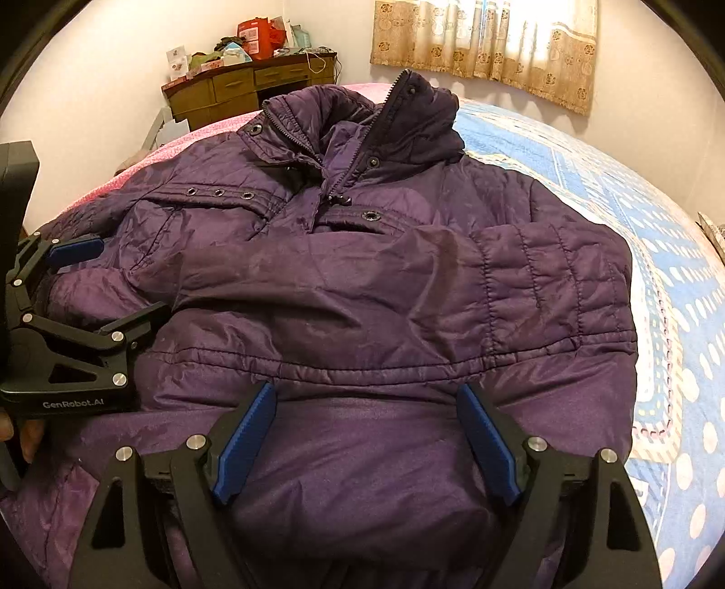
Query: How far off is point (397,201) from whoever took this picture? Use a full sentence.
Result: By my estimate, point (397,201) is 0.172 metres from the camera.
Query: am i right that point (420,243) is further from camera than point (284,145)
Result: No.
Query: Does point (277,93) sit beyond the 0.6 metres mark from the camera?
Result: Yes.
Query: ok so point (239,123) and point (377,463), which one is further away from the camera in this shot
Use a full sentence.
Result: Of the two, point (239,123) and point (377,463), the farther is point (239,123).
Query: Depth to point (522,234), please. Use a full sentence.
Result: From the viewpoint of this photo, point (522,234) is 0.114 metres away.
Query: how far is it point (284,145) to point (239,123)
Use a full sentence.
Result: The distance separating point (284,145) and point (239,123) is roughly 0.292 metres.
